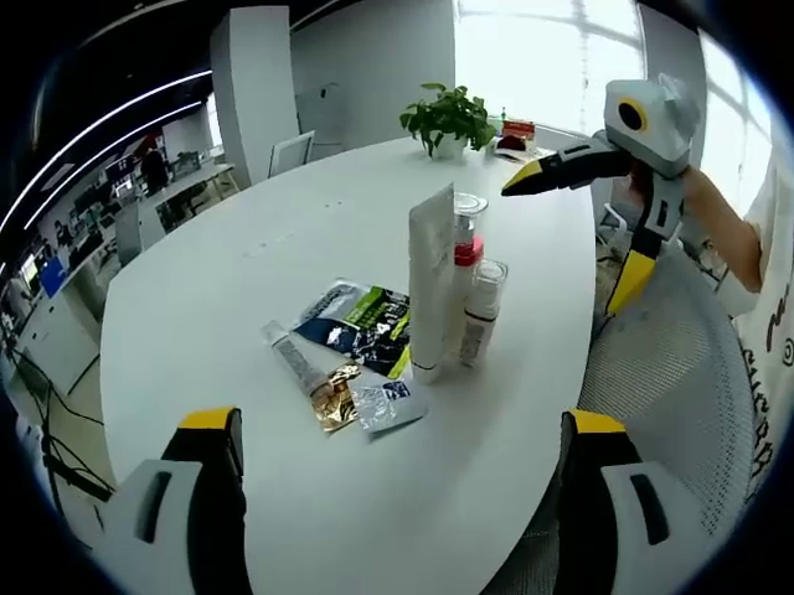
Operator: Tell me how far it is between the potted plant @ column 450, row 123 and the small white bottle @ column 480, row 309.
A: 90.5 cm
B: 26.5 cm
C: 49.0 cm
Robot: A
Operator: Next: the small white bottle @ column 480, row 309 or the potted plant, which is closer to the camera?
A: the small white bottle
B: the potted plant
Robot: A
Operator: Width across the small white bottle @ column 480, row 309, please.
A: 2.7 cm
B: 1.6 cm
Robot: A
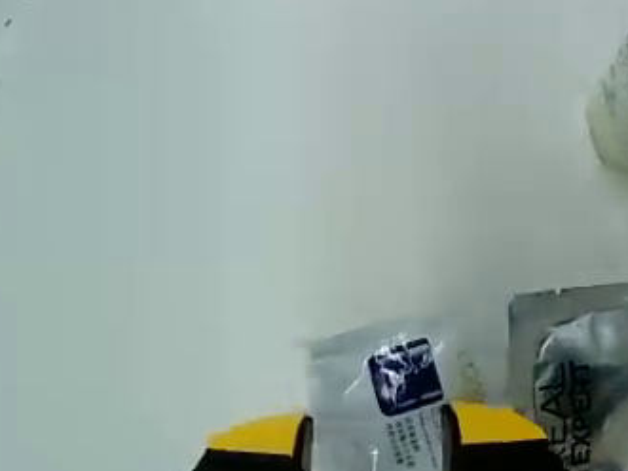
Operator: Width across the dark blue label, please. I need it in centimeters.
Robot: 2.1 cm
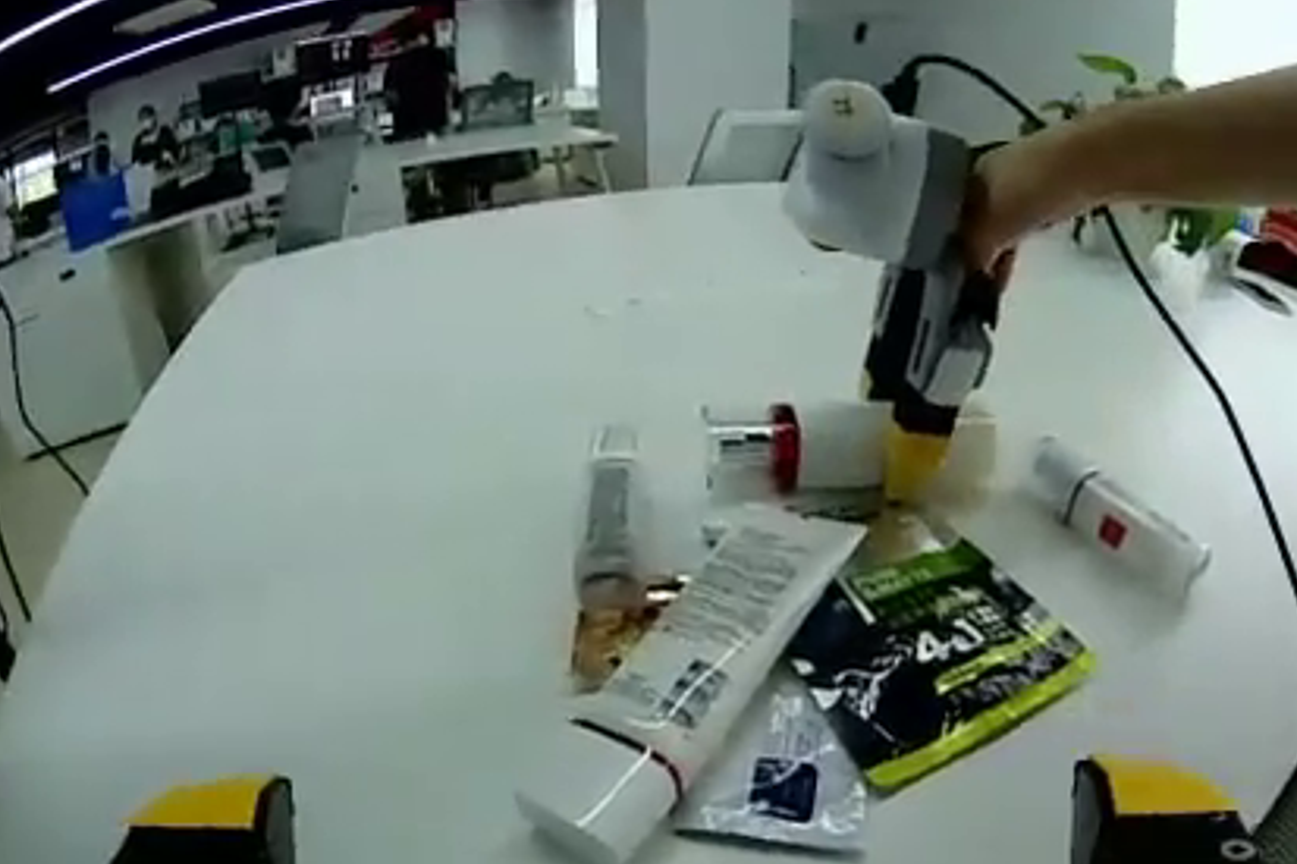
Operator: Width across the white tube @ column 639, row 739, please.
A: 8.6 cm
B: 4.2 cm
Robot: B
